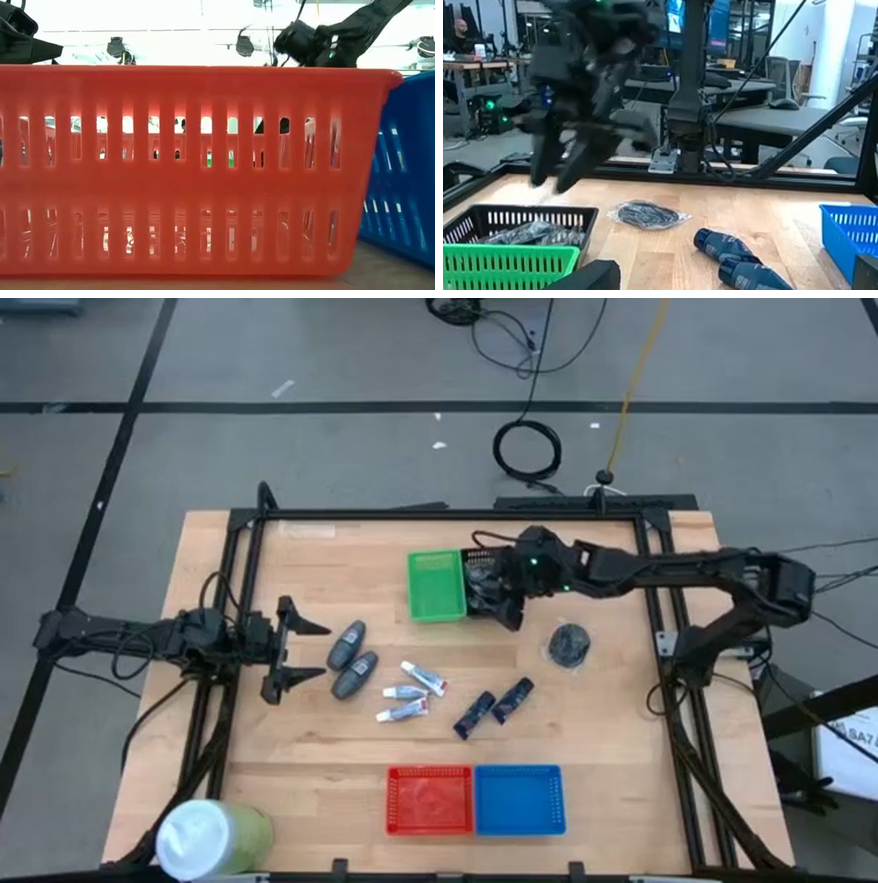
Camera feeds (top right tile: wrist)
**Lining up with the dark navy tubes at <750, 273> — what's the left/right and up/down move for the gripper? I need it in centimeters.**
Right by 4.2 cm, down by 15.4 cm

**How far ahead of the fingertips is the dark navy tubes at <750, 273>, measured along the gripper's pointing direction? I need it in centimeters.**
Approximately 25.5 cm

